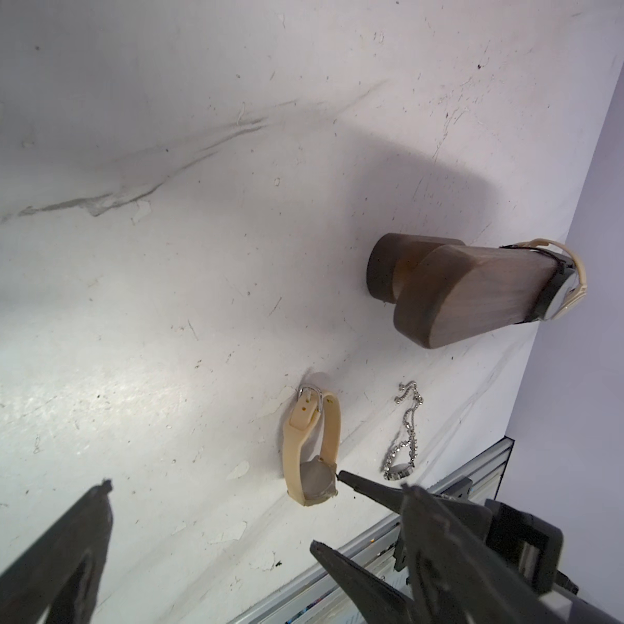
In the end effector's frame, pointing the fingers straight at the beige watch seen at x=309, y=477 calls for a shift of 1.4 inches to the right and 5.2 inches down.
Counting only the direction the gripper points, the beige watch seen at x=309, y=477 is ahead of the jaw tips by 4.5 inches.
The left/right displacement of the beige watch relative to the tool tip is 1.4 inches to the right.
